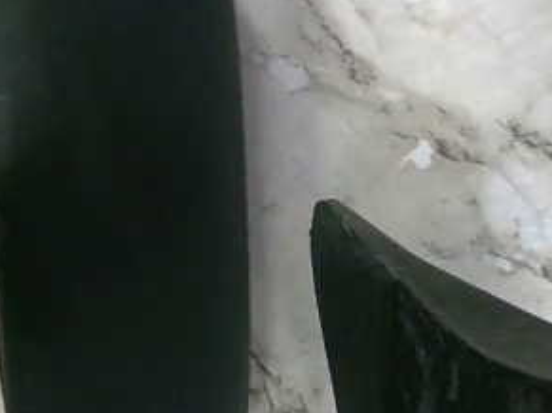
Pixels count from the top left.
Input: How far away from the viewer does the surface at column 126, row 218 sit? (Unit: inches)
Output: Roughly 6.2 in.
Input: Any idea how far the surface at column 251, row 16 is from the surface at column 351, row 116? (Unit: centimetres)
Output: The distance is about 4.0 cm.
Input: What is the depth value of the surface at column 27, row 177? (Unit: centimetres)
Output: It's roughly 14.7 cm from the lens.
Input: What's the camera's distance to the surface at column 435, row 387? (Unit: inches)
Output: I'd say 3.2 in.
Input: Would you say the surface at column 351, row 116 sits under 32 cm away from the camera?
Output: Yep
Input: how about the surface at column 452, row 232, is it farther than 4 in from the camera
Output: Yep
